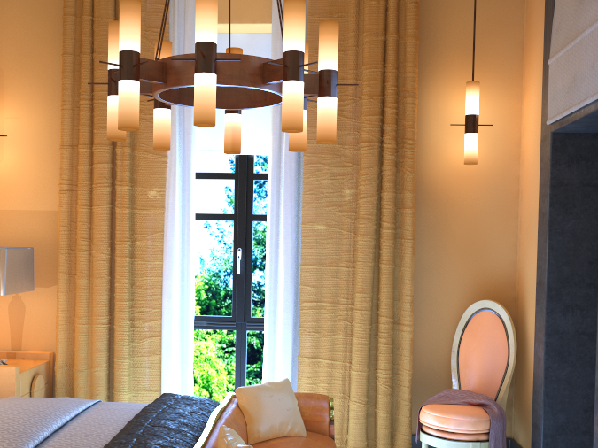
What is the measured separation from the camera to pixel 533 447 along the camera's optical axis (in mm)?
4710

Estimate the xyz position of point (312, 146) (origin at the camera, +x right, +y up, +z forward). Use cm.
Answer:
(9, 52, 530)

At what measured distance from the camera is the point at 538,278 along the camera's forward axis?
475cm

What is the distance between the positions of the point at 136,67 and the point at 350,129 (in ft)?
7.56

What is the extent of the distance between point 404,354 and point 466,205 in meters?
1.10

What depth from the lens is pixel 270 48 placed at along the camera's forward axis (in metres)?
5.70

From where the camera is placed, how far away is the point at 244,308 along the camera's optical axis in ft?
18.6

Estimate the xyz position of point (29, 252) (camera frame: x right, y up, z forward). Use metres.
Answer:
(-1.81, -0.19, 5.19)

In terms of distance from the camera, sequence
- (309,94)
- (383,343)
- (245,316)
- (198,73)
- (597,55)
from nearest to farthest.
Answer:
(198,73) < (309,94) < (597,55) < (383,343) < (245,316)

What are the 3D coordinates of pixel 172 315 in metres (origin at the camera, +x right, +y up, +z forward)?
(-0.86, -0.62, 5.29)

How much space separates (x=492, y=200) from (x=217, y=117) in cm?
201

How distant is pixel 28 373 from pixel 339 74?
2838 mm

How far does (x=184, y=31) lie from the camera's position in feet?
17.7

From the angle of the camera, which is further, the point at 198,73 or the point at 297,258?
the point at 297,258

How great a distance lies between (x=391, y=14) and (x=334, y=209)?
132 centimetres

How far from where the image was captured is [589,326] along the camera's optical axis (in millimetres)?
4569

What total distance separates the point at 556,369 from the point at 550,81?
165 centimetres

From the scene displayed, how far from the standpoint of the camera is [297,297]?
5371mm

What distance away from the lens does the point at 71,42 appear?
5333 millimetres

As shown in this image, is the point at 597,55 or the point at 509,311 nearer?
the point at 597,55

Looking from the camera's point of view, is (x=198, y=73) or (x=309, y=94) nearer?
(x=198, y=73)

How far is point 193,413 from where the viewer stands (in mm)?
4039

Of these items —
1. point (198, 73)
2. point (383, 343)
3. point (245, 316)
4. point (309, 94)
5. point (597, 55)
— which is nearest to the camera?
point (198, 73)
